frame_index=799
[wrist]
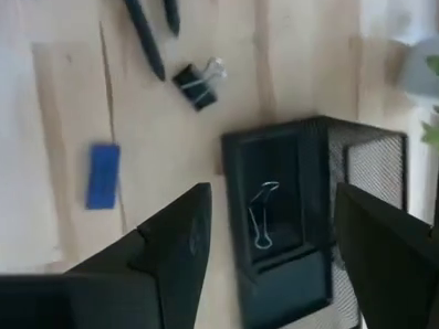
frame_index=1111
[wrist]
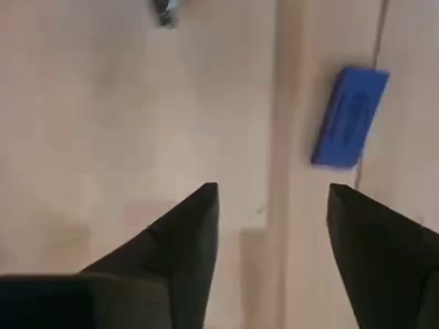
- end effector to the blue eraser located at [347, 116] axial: 5.6cm
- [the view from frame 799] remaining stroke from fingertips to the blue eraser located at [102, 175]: 14.0cm
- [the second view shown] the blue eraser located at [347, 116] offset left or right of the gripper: right: 3.4cm
